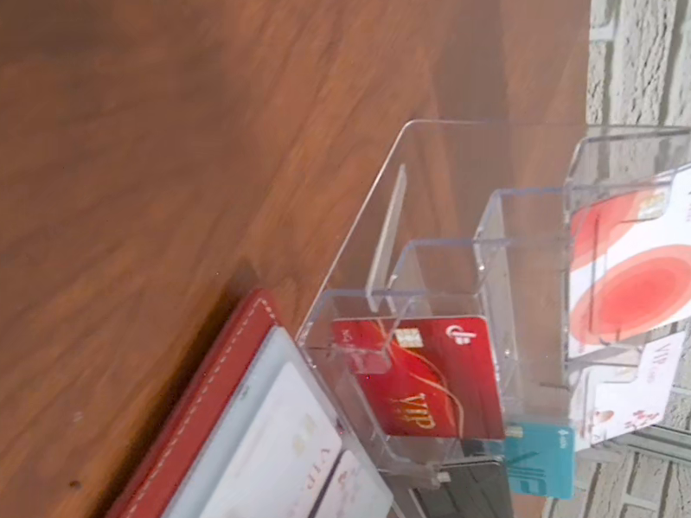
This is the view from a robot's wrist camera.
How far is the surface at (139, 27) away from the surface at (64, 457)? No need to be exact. It's about 87 mm.
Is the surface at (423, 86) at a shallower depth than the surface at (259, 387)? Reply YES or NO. NO.
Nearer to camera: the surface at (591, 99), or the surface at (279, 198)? The surface at (279, 198) is closest.
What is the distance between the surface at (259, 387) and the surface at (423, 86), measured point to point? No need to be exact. It's about 146 mm.
